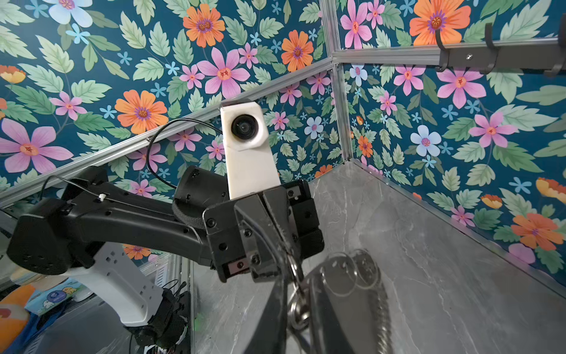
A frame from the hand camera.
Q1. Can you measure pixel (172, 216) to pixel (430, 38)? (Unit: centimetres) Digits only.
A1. 57.9

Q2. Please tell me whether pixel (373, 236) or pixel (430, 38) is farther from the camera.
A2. pixel (373, 236)

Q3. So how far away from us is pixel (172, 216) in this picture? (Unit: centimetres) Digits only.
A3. 25.7

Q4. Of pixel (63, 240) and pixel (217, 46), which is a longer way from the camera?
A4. pixel (217, 46)

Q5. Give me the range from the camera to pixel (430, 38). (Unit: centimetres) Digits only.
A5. 42.9

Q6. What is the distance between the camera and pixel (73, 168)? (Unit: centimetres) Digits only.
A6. 53.0

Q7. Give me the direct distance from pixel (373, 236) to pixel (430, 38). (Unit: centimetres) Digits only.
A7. 47.1

